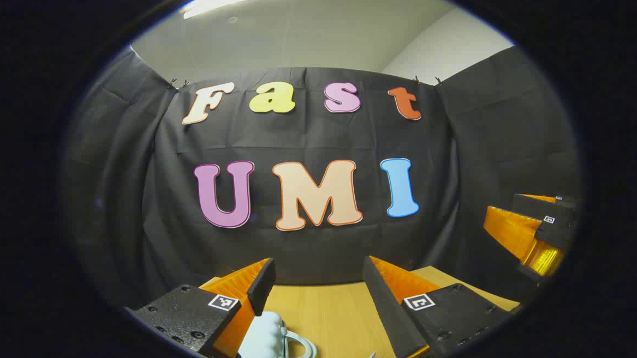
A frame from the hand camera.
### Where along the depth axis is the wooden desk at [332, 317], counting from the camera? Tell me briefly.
395 mm, roughly.

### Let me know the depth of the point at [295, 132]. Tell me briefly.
Somewhere near 691 mm.

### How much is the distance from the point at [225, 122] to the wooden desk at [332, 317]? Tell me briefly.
The distance is about 979 mm.

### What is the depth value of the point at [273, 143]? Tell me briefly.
Roughly 682 mm.

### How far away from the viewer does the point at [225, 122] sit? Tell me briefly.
That's 680 mm.

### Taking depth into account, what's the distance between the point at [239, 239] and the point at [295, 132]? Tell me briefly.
roughly 560 mm

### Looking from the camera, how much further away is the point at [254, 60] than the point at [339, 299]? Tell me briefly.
By about 1095 mm.

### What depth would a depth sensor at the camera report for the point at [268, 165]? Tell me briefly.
Approximately 671 mm.

